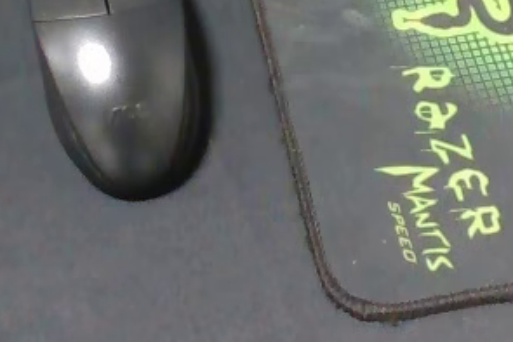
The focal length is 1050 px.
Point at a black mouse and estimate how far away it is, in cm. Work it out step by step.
Position in the image: (117, 54)
Opposite edges: (44, 78), (193, 51)
Size in pixels = sqrt((193 - 44)^2 + (78 - 51)^2) = 151 px
Real size: about 5.5 cm
Distance = focal length * real size / size in pixels = 1050 * 5.5 / 151 = 38.2 cm
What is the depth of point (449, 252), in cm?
36.8
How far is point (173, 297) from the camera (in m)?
0.362
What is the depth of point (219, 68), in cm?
41.1
